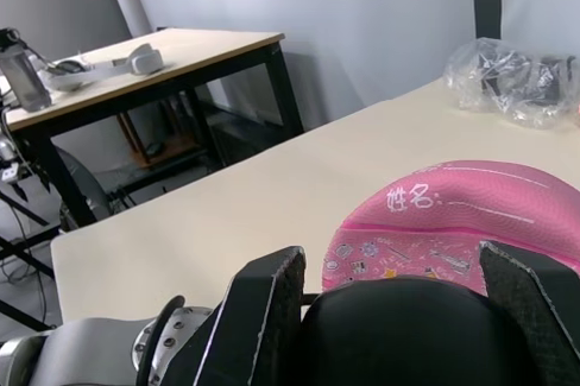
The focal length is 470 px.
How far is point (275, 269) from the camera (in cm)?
7.8
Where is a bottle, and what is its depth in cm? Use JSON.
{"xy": [6, 44], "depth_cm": 107.9}
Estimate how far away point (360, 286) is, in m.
0.084
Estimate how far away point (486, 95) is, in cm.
68.1
